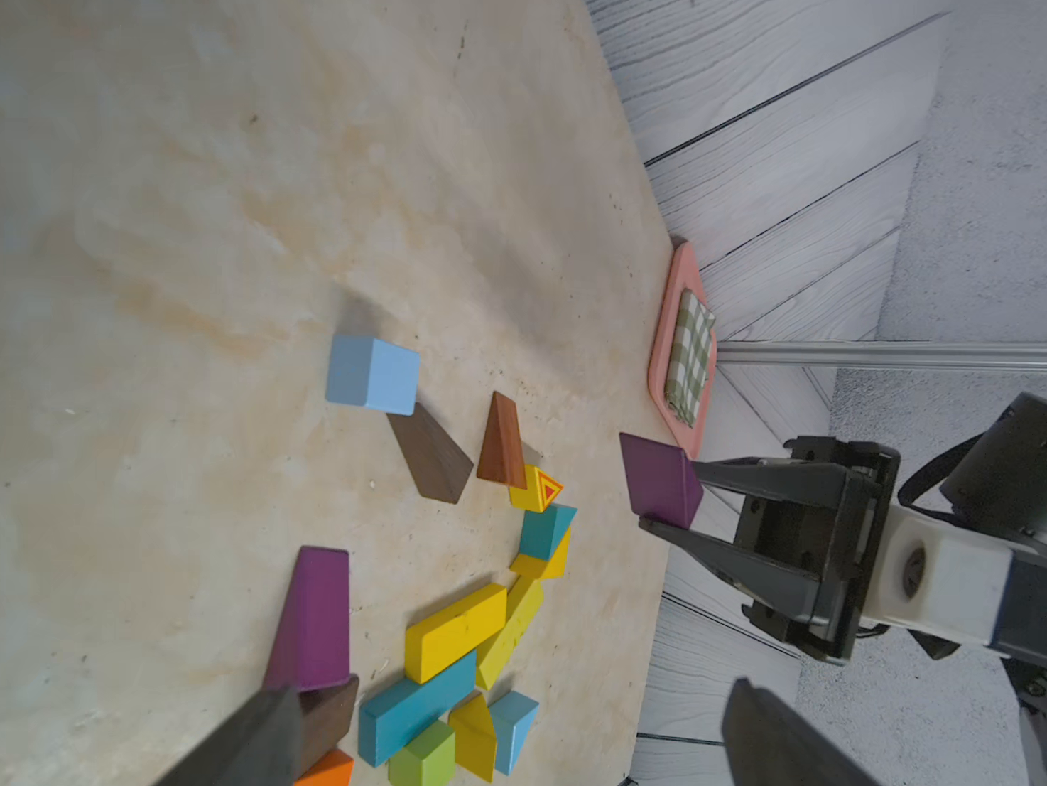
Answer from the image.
* **the light-blue cube at (371, 376) camera distance:** 0.216 m
* **the light-blue cube at (371, 376) width:** 0.030 m
* **true length of the light-blue cube at (371, 376):** 0.042 m
